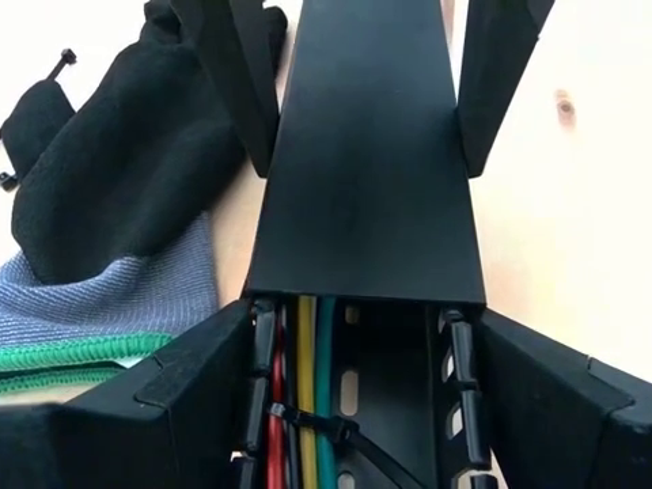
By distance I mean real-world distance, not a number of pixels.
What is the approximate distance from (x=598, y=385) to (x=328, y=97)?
9.7cm

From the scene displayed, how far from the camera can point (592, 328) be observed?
13.7 cm

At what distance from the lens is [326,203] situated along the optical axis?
0.346ft

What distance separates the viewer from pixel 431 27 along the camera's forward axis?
150mm

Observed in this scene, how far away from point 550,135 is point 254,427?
0.544 ft

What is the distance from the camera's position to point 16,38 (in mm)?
253

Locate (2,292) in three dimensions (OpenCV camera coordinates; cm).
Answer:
(-9.5, 1.4, 12.7)

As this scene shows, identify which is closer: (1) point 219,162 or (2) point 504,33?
(2) point 504,33

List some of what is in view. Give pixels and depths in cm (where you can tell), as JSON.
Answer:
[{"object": "glove", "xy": [101, 231], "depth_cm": 15.3}, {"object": "cables", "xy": [306, 395]}, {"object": "slotted duct", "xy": [367, 178], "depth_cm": 10.9}, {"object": "table", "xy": [643, 204], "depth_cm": 16.1}]

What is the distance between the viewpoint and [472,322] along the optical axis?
0.315 ft

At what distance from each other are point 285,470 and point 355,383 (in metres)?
0.029

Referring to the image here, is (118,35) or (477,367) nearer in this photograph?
(477,367)

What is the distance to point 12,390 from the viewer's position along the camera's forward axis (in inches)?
5.13

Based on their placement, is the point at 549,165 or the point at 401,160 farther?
the point at 549,165

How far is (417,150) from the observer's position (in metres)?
0.115

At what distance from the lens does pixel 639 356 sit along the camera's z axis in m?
0.131

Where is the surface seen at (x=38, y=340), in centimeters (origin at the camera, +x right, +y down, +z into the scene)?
(-7.8, 2.6, 11.8)

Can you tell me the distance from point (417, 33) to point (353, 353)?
10.6 centimetres
